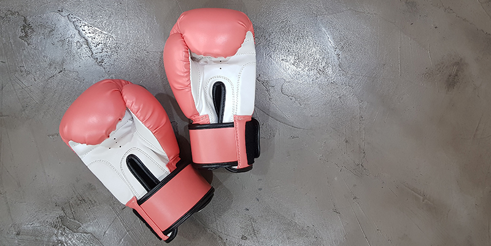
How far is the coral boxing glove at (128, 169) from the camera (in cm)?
48.7
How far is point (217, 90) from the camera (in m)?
0.483
